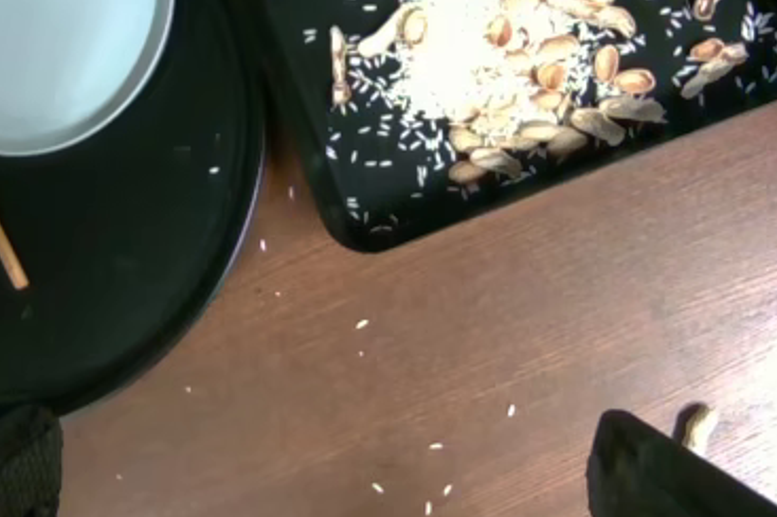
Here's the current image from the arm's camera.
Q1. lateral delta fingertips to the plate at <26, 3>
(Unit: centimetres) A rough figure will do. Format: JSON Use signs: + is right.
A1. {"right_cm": -18}

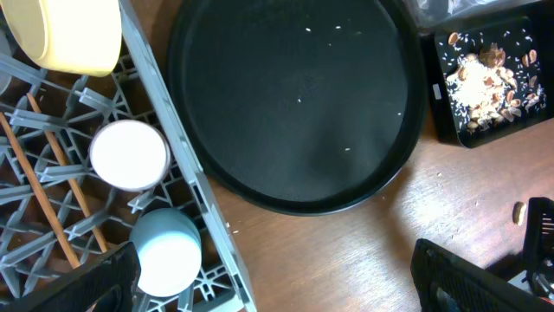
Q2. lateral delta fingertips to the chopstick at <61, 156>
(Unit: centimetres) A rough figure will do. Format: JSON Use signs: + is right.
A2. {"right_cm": -23}

